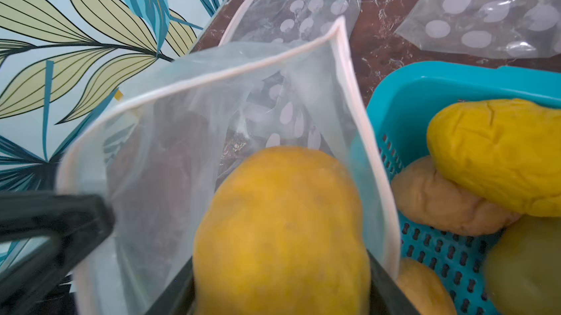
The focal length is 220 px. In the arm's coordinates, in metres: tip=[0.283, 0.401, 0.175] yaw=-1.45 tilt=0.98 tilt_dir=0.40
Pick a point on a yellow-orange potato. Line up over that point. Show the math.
Yellow-orange potato: at (278, 228)
Where the gripper would land: (282, 258)
Error right in the picture: about 0.011 m
Error up in the picture: about 0.009 m
Picture right, in the arm's axes = (cos(yaw), sin(yaw)) = (cos(-1.45), sin(-1.45)) = (0.121, -0.993)
Picture up, in the arm's axes = (-sin(yaw), cos(yaw)) = (0.993, 0.121)
Move = error right * picture right + error up * picture up = 0.011 * (0.121, -0.993) + 0.009 * (0.993, 0.121) = (0.010, -0.010) m
Goal = tip + move = (0.283, 0.401) + (0.010, -0.010) = (0.293, 0.391) m
Length of the move = sqrt(0.010^2 + (-0.010)^2) = 0.014 m
Lined up already (within 0.02 m)? 0.014 < 0.02, so yes
